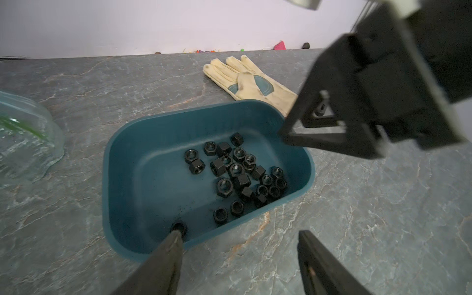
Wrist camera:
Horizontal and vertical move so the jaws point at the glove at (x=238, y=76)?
Right 0.2cm and up 4.7cm
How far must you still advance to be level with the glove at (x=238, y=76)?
36.0cm
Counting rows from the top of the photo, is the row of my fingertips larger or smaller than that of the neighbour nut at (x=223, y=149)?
Larger
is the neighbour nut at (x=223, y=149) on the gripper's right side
No
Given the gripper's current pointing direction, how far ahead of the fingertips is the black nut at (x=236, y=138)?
19.6cm
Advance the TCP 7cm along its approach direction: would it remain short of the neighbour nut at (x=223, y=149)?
Yes
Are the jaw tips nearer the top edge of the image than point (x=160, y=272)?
Yes
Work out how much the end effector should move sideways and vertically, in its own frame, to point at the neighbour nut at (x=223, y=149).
Left 2.2cm and down 3.6cm
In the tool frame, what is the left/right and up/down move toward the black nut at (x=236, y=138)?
Left 0.1cm and down 3.1cm
